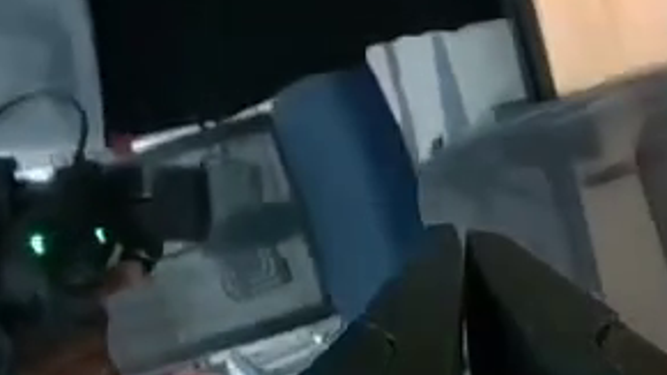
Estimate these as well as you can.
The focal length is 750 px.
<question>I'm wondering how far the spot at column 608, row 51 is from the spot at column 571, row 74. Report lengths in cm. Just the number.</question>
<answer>2</answer>
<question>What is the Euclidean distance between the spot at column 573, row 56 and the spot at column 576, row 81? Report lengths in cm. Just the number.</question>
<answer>1</answer>
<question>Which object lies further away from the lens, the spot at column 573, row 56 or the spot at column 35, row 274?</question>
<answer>spot at column 35, row 274</answer>
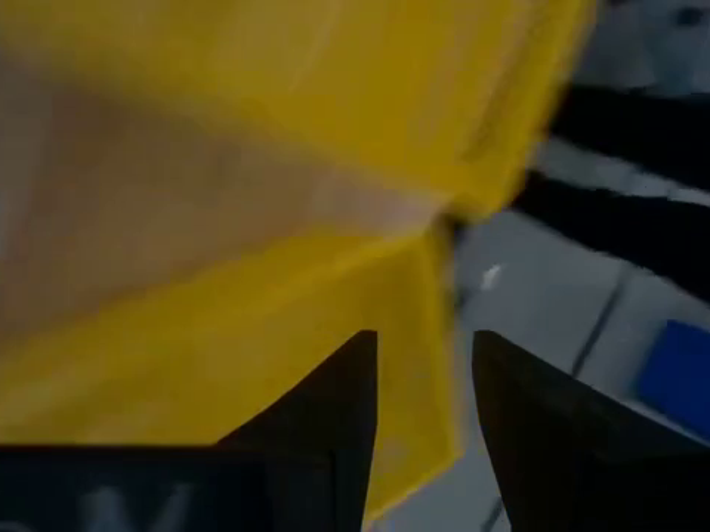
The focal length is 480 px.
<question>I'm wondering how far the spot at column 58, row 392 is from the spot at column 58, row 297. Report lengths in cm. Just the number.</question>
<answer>3</answer>
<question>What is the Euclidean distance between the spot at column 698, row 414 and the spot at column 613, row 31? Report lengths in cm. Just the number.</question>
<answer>127</answer>
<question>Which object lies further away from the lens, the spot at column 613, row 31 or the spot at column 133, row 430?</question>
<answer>spot at column 613, row 31</answer>
